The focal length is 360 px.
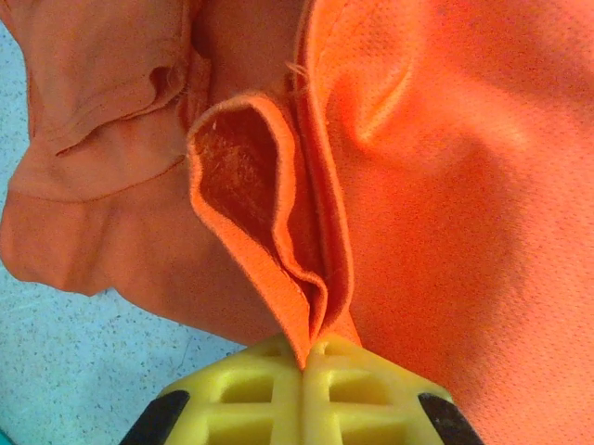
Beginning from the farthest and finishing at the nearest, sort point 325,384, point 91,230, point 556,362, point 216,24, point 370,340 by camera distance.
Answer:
point 91,230
point 216,24
point 370,340
point 556,362
point 325,384

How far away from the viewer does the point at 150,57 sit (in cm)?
18.9

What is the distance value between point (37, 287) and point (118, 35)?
8.76 inches

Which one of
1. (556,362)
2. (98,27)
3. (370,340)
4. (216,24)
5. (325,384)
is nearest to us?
(325,384)

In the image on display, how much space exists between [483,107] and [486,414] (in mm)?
107

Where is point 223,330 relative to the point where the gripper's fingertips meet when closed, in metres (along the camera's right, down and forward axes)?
(-0.042, 0.026, 0.107)

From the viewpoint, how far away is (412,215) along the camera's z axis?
0.138 meters

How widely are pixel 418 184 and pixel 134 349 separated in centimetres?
21.6

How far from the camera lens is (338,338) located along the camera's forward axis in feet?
0.279

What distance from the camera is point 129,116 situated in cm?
20.2

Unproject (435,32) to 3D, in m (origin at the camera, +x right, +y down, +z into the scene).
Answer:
(0.049, -0.067, 0.127)

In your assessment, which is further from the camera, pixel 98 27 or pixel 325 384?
pixel 98 27

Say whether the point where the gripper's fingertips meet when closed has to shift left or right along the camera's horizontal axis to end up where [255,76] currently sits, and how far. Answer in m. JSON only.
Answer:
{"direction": "left", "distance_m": 0.021}

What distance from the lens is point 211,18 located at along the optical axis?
17.6 cm

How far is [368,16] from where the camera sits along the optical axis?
0.406ft

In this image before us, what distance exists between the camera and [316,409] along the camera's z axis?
0.193ft

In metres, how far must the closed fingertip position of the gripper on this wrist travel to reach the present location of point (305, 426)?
0.039

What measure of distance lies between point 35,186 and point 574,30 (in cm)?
29.5

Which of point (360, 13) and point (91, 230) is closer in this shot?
point (360, 13)

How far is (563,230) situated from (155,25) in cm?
20.1

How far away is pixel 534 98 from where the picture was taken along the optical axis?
11.9 centimetres

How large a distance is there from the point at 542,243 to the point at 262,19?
14.5 cm

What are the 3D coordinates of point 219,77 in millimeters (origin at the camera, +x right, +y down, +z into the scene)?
(-39, -73, 181)

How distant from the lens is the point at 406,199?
138mm

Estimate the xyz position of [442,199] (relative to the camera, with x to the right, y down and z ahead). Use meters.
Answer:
(0.053, -0.008, 0.132)

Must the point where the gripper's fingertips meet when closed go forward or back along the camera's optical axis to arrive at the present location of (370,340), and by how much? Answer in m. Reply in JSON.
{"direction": "forward", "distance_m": 0.052}

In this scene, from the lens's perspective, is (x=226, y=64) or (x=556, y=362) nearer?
(x=556, y=362)
